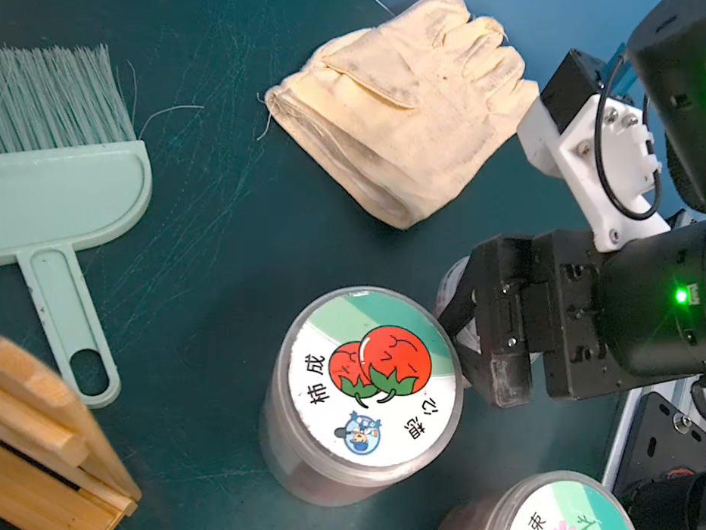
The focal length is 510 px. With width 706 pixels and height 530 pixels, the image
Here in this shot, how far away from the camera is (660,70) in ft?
0.393

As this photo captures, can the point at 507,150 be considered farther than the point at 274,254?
Yes

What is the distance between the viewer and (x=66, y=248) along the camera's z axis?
29.8 cm

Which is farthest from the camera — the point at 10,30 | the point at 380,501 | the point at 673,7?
the point at 10,30

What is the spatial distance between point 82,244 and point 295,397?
154 millimetres

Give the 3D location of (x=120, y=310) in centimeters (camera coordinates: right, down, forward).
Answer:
(-11.3, 2.4, 29.7)

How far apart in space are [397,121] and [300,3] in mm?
116

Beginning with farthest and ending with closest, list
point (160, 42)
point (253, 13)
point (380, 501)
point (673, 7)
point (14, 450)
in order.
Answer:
point (253, 13) → point (160, 42) → point (380, 501) → point (14, 450) → point (673, 7)

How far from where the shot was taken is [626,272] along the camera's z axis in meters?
0.181

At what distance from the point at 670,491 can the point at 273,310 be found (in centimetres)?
26.5

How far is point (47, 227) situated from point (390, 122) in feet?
0.703

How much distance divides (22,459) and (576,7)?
45.4 centimetres

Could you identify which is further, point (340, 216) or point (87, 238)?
point (340, 216)

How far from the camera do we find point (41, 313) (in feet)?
0.929

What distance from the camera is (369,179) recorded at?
14.31 inches

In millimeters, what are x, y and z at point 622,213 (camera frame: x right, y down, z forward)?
(120, -22, 209)

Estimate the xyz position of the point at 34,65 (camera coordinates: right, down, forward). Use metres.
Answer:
(-0.165, -0.099, 0.342)

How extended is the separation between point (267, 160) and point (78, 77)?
0.343ft

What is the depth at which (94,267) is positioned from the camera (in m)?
0.304

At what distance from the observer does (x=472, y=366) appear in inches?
9.01

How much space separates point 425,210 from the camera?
36.0 cm

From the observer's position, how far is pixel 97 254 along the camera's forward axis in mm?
307

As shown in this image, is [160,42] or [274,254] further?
[160,42]
